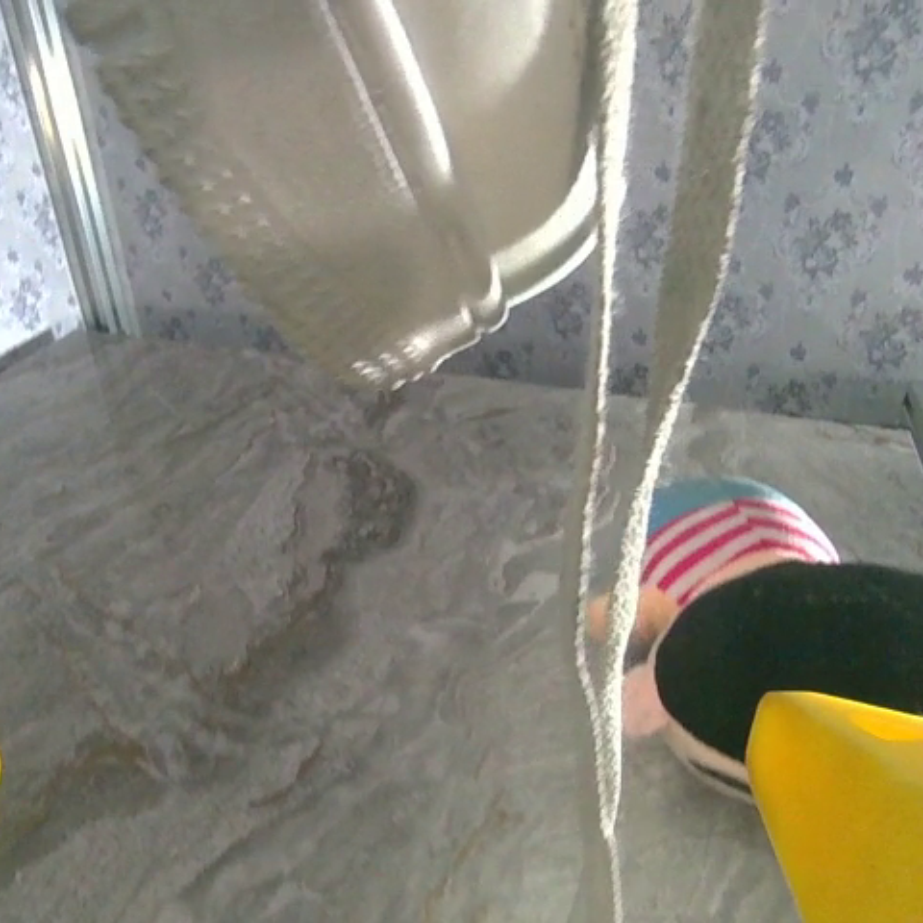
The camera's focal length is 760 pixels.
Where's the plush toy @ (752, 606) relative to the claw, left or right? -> right
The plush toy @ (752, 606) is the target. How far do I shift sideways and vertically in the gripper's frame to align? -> right by 138 mm, down by 88 mm
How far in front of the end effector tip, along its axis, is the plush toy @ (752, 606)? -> 150 mm
